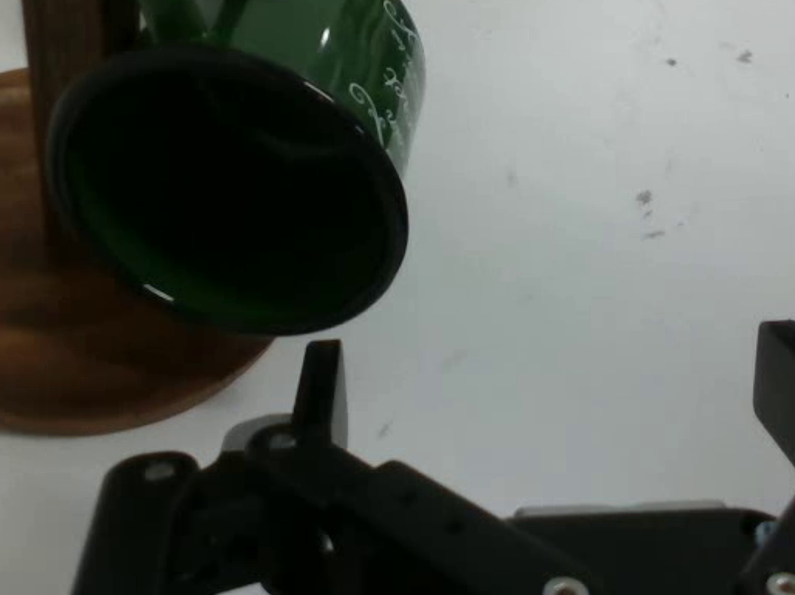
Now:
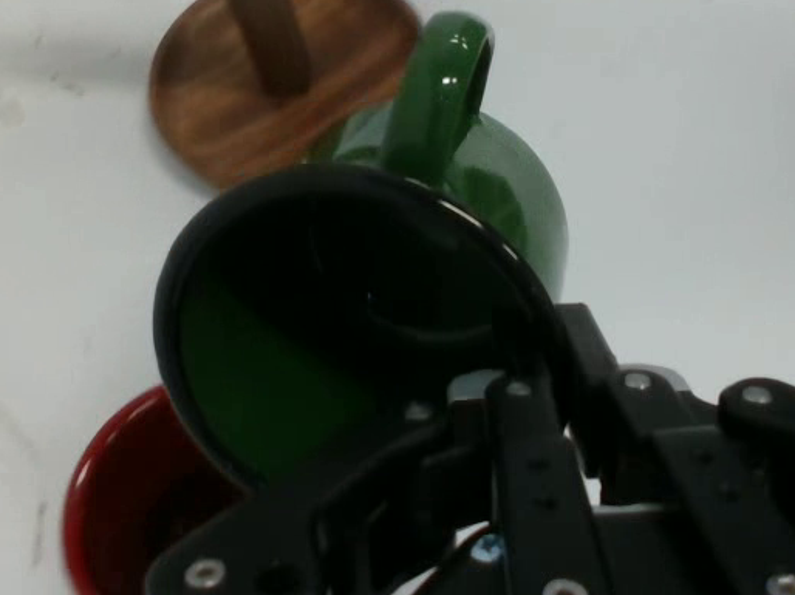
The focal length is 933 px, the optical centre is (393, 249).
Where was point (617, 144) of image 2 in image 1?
[529, 409]
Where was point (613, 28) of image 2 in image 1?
[534, 252]
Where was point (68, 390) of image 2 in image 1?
out of view
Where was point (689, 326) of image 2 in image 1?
out of view
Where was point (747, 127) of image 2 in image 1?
[690, 422]
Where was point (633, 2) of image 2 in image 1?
[560, 226]
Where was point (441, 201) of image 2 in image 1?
moved
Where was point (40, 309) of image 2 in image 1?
out of view
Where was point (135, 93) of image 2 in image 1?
out of view
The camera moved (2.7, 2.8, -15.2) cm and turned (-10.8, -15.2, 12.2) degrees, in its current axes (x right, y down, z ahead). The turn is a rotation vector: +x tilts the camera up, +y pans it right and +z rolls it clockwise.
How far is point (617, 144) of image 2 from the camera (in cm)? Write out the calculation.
In image 1: (529, 409)
Lens distortion: small
With the camera's turn undone = (529, 409) rotated by (10.8, 15.2, -12.2) degrees = (809, 175)
Shift in x = 809 - 617 = 192 px
Pixels from centre = 809 - 393 = 416 px
Depth = (focal length * move right - pixels from centre * move ahead) / shift = (933 * 2.7 - 416 * (-15.2)) / 192 = (2519.1 - (-6323.2)) / 192 = 8842.3 / 192 = 46.1 cm
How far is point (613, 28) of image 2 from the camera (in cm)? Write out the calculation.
In image 1: (534, 252)
Lens distortion: small
With the camera's turn undone = (534, 252) rotated by (10.8, 15.2, -12.2) degrees = (786, 6)
Shift in x = 786 - 613 = 173 px
Pixels from centre = 786 - 393 = 393 px
Depth = (focal length * move right - pixels from centre * move ahead) / shift = (933 * 2.7 - 393 * (-15.2)) / 173 = (2519.1 - (-5973.6)) / 173 = 8492.7 / 173 = 49.1 cm
